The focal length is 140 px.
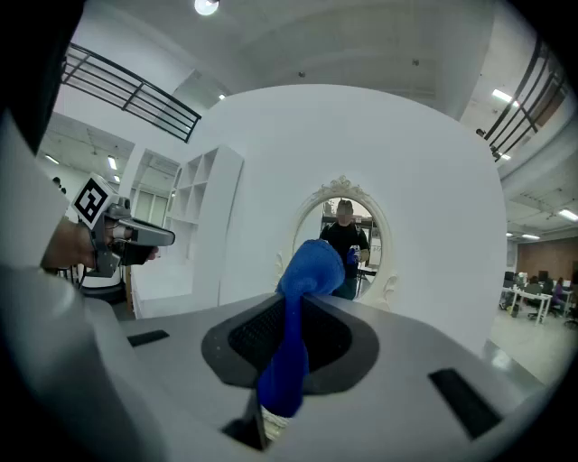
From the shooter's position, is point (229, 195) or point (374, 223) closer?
point (374, 223)

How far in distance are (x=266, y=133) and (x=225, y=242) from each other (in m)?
1.019

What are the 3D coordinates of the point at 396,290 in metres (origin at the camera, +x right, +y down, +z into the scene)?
(0.461, 0.276, 0.485)

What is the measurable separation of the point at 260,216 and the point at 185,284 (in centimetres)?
80.7

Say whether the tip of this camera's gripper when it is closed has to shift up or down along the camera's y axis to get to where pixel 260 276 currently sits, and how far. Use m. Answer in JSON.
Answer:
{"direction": "down", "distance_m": 0.266}

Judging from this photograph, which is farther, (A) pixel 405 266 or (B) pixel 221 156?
(B) pixel 221 156

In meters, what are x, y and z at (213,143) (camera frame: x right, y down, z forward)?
(-1.094, -1.180, 1.566)

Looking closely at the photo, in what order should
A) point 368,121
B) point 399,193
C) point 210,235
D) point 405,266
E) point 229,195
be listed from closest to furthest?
point 405,266
point 399,193
point 368,121
point 210,235
point 229,195

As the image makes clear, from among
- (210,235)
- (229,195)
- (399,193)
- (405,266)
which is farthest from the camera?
(229,195)

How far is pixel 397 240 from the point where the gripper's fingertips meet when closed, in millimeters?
633

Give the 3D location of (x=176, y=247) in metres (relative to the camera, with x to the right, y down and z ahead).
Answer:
(-1.218, 0.211, 1.179)

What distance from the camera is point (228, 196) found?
104.8 centimetres

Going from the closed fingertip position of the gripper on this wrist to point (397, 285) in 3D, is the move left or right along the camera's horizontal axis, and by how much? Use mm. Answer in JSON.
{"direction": "right", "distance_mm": 471}

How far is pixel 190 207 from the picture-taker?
3.288ft

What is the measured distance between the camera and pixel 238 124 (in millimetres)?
1356

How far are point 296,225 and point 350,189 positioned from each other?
0.339 m

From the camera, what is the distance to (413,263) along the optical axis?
1.558 ft

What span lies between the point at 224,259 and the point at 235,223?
1.027 ft

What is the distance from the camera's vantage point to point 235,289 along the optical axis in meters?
0.937

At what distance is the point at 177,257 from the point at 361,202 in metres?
1.708

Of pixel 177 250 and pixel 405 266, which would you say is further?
pixel 177 250

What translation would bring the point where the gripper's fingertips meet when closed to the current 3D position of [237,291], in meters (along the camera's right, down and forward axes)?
(-0.395, 0.424, 0.811)

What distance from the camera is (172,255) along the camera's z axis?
114.3 cm

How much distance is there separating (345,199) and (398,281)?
474 millimetres

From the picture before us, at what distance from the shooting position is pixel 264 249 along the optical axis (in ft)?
2.837

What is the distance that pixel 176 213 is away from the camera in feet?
3.897

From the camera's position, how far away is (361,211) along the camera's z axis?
0.650 meters
